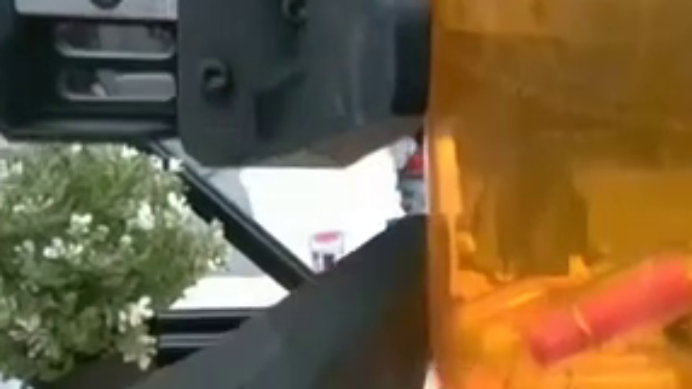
Checking: how far is the spot at (216, 199) from my camera right now? I need it in inches. Number only. 25.6
From where this photo was taken, how far away is the spot at (378, 356)? I need it in inches. Number only. 3.2
How far away from the viewer does the spot at (494, 85) sit? I need it in inches. Number only. 2.9
From the camera, how far is the spot at (434, 351)? I need it in inches. Number only. 3.8
Estimate depth: the spot at (10, 310). I need it in inches. Number only. 19.9
